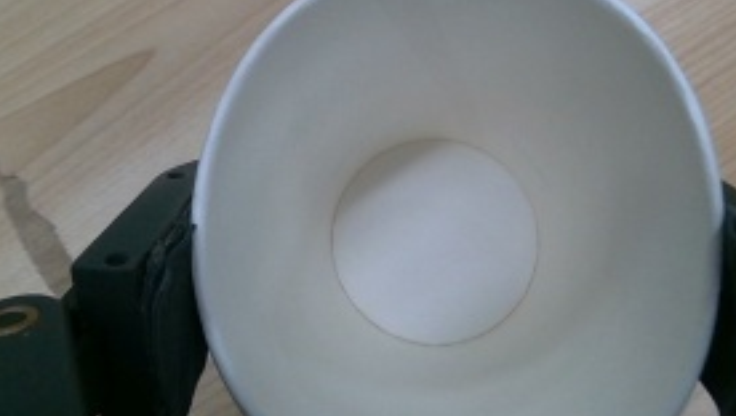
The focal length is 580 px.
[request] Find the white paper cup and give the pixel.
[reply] (454, 228)
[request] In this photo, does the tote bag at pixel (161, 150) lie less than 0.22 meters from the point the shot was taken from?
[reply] I can't spot any tote bag.
